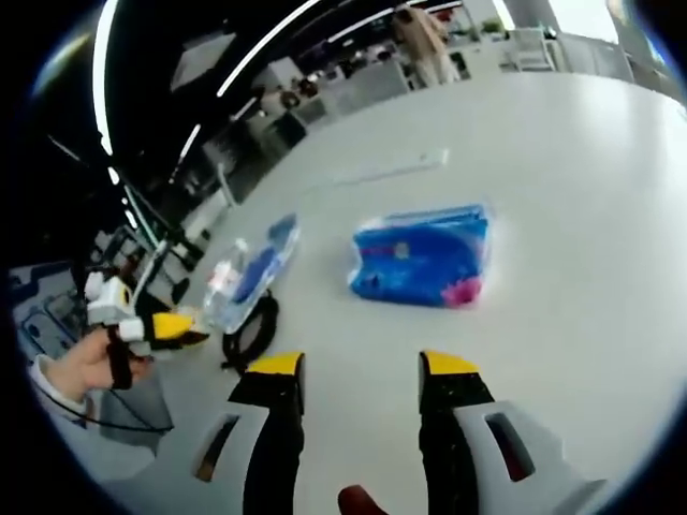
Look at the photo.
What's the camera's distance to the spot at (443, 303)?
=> 173 mm
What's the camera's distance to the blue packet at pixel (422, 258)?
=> 203 mm
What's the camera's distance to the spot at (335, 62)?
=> 2647 mm
